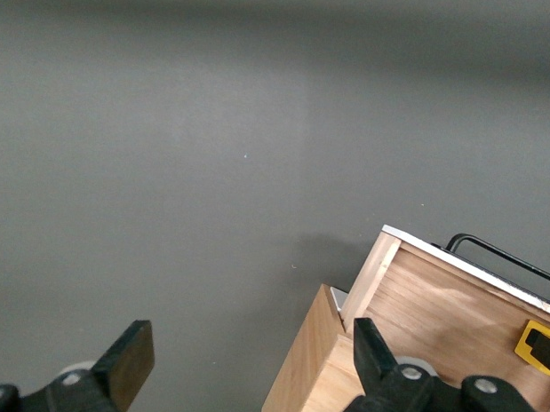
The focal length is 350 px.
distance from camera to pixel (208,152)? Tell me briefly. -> Pixel (208,152) is at a depth of 22.9 in.
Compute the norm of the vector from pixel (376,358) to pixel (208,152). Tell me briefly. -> The distance of pixel (376,358) from pixel (208,152) is about 20.0 in.
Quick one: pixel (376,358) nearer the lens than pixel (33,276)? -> yes
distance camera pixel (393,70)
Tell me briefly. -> The distance between the lens and pixel (393,70) is 22.0 in.
